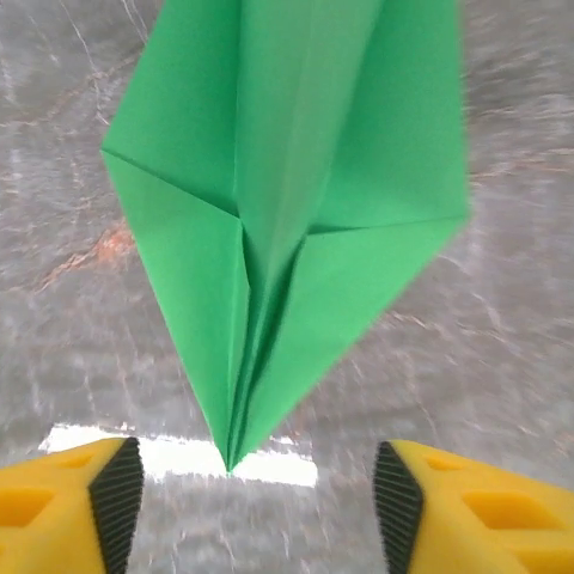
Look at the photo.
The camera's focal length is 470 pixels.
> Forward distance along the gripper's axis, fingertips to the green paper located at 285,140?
Approx. 7.1 centimeters.
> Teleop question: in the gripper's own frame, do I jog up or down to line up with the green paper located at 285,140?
Up.
